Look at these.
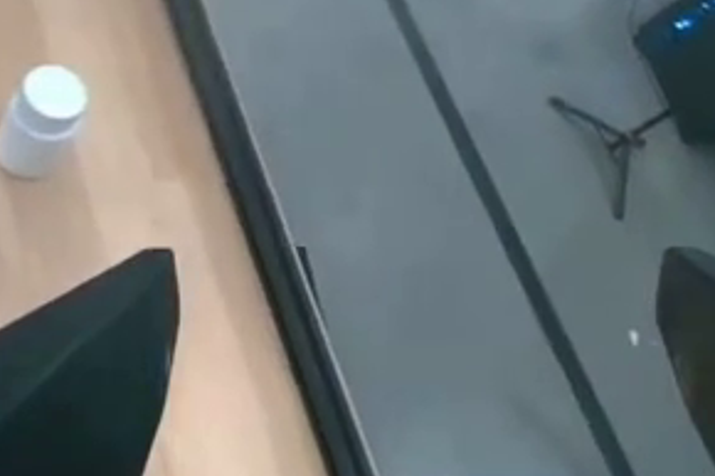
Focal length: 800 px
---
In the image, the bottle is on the left.
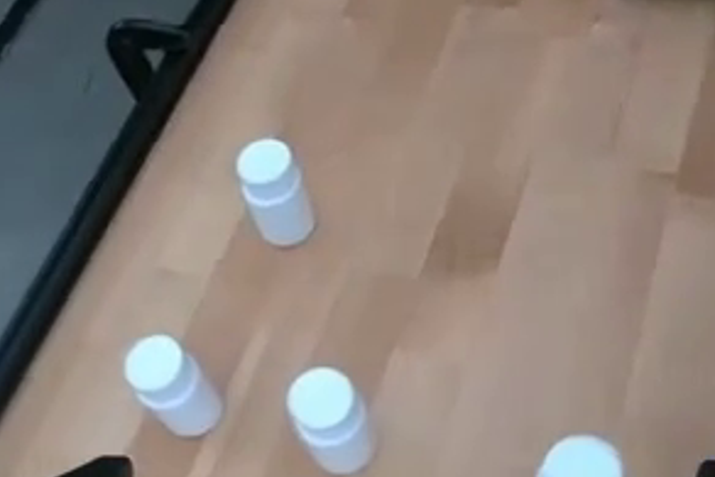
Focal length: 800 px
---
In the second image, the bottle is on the left.
